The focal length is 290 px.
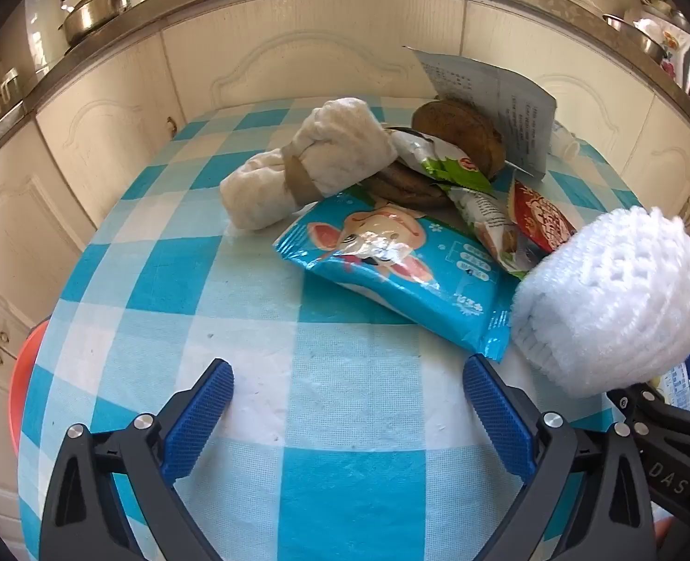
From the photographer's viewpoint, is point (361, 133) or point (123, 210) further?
point (123, 210)

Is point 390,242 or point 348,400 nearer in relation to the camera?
point 348,400

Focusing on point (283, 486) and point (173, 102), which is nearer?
point (283, 486)

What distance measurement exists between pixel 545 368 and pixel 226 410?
13.6cm

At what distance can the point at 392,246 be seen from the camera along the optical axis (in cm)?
13.8

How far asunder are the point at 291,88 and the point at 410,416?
1.287 feet

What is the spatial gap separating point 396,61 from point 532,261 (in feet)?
1.006

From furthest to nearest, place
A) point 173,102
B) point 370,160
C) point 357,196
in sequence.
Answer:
1. point 173,102
2. point 357,196
3. point 370,160

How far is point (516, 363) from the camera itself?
112 millimetres

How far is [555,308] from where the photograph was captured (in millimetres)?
84

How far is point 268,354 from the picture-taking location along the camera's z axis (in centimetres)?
12.0

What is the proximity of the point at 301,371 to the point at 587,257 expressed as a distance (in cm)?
12.7

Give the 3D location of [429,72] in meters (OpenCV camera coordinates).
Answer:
(0.056, -0.138, 0.146)

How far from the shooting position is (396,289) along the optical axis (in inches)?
4.78

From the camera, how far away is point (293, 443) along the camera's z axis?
9.7 cm

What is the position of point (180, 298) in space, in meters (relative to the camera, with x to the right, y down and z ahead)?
(-0.090, 0.010, 0.139)

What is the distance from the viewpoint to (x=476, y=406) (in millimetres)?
93

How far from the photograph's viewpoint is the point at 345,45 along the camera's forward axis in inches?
10.42

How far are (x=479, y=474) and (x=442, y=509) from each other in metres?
0.021

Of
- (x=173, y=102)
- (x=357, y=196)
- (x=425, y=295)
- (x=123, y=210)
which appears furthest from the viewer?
(x=173, y=102)

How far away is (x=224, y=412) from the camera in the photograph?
0.341 ft

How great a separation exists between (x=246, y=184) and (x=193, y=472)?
144mm

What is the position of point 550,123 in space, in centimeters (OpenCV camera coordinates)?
(11.2, -8.6, 10.8)
